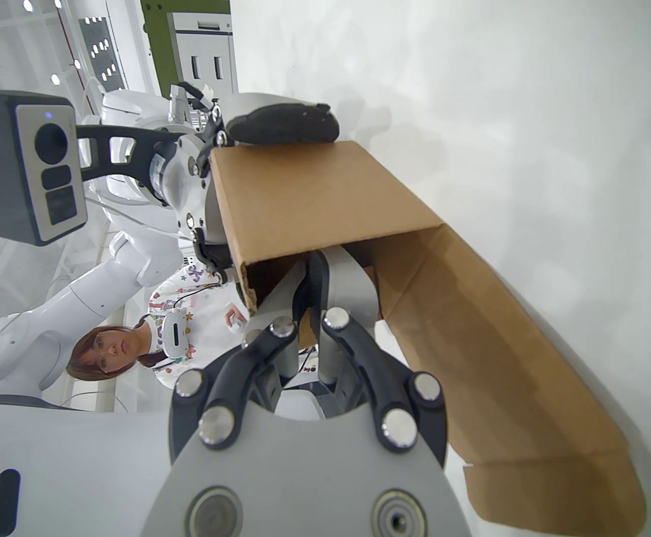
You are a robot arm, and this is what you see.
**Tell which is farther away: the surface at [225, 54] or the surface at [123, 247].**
The surface at [225, 54]

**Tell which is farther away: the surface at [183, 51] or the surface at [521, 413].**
The surface at [183, 51]

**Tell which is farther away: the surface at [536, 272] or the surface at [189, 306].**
The surface at [189, 306]

